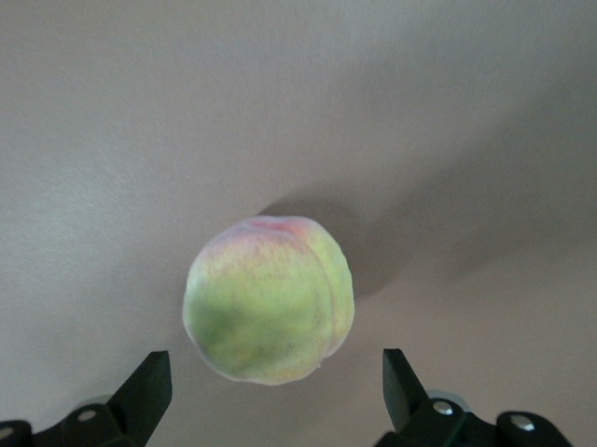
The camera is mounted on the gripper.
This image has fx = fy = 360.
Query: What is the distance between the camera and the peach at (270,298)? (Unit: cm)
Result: Its depth is about 13.8 cm.
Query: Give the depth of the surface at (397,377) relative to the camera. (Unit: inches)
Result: It's roughly 4.9 in from the lens.
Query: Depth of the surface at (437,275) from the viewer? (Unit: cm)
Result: The camera is 20.9 cm from the surface at (437,275).
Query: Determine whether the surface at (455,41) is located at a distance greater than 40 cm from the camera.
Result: No.
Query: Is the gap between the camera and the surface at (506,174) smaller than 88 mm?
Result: No.
